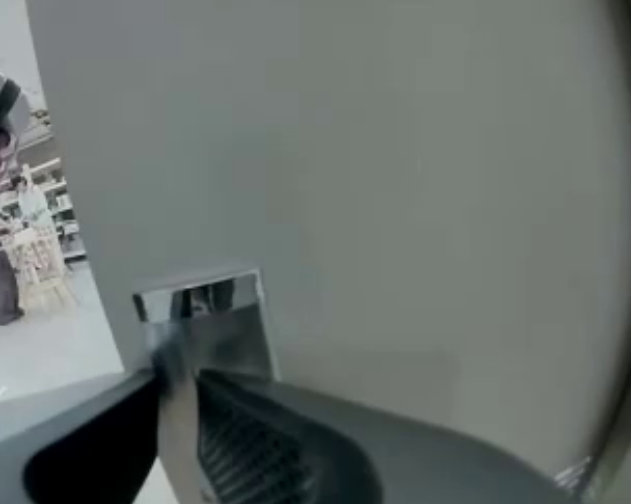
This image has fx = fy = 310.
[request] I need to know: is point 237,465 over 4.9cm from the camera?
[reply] Yes.
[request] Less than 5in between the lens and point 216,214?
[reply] Yes.
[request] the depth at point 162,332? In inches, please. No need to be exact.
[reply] 4
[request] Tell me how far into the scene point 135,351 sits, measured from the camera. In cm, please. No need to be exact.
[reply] 9
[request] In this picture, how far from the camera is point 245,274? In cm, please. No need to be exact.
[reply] 10
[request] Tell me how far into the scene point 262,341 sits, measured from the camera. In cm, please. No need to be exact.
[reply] 10
